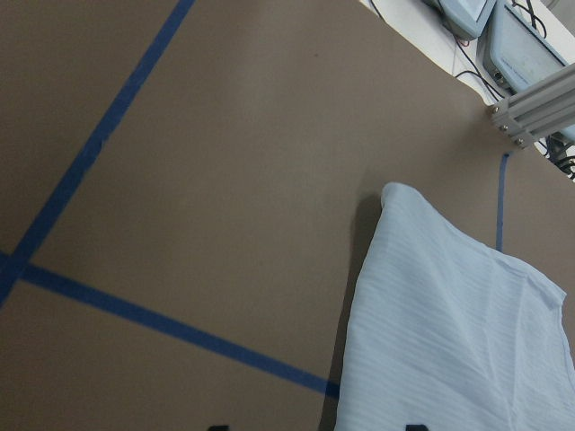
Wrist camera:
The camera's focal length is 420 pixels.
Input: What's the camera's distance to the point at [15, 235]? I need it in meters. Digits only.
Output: 0.227
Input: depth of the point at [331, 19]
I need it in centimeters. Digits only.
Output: 42.4
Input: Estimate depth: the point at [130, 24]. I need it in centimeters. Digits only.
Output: 30.3
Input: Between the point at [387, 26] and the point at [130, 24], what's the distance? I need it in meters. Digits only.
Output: 0.294
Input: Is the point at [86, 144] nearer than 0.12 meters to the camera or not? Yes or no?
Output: no
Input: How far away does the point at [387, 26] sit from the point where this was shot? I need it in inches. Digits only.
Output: 18.6
